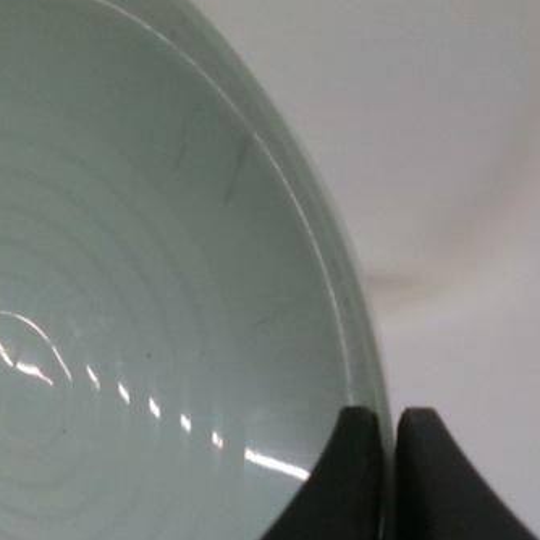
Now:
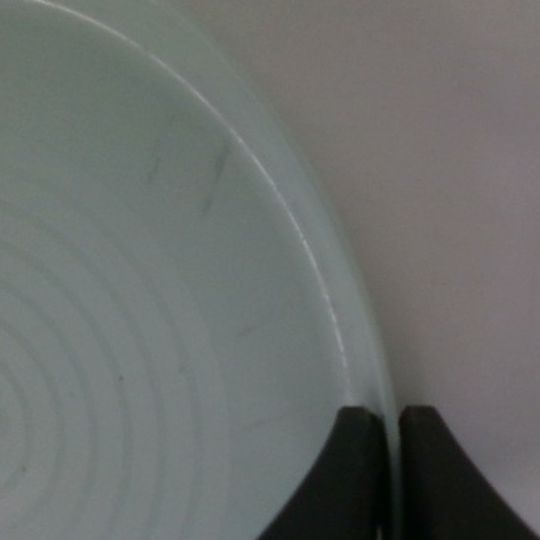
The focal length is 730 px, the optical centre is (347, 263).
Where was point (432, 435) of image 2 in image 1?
on the gripper
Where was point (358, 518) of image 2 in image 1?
on the gripper
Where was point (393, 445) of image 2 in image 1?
on the gripper
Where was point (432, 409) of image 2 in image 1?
on the gripper
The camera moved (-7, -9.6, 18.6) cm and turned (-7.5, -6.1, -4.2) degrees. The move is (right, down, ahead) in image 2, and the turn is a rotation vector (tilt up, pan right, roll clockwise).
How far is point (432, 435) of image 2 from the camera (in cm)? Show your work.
In image 1: it moves with the camera, so can't triangulate
Depth by eye ~ 10.3 cm
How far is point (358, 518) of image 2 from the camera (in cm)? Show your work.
In image 1: it moves with the camera, so can't triangulate
Depth by eye ~ 8.2 cm
